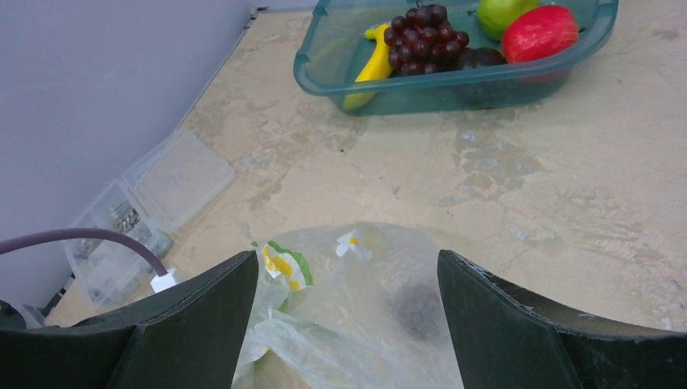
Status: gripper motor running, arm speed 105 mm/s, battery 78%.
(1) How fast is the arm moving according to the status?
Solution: The arm speed is 105 mm/s.
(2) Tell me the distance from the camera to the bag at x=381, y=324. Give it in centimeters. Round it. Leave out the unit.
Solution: 34
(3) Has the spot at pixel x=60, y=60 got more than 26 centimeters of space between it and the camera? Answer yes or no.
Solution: Yes
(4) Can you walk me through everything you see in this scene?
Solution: A translucent teal bin holding fruit, including a banana, dark grapes and something red, sits at the back of a beige, worn-looking surface. In front of it is a crumpled see-through plastic bag with green and yellow markings, between two dark gripper fingers. To the left are a clear plastic case with small items inside and a purplish cable with a white end.
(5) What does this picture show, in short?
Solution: A gripper's dark fingers reach toward a crumpled clear plastic bag on a beige surface, with a bin of fruit behind it and a clear plastic case to the left.
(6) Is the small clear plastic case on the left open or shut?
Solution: It's open.
